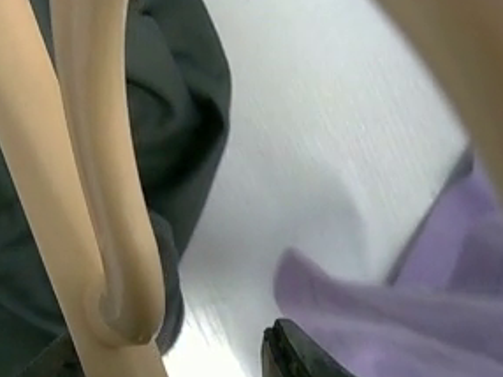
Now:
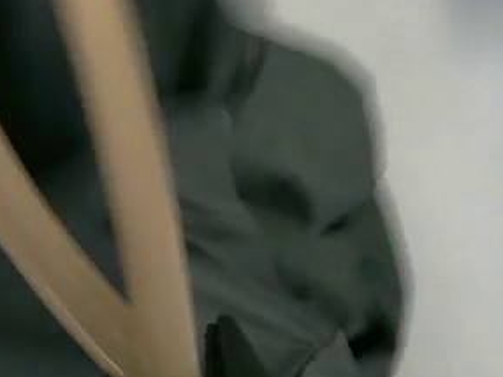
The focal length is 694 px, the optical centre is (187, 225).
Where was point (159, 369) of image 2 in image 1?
moved
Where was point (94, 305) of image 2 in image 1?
moved
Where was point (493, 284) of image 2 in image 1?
[305, 8]
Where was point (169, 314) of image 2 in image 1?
moved
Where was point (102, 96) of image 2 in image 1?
moved
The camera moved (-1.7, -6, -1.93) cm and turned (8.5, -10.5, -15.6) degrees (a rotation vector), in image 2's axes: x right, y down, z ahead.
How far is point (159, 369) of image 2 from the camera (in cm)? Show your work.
Match in image 1: it moved, so can't triangulate
Depth by eye ≈ 9.7 cm
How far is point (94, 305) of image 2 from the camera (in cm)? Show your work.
Match in image 1: it moved, so can't triangulate
Depth by eye ≈ 9.7 cm
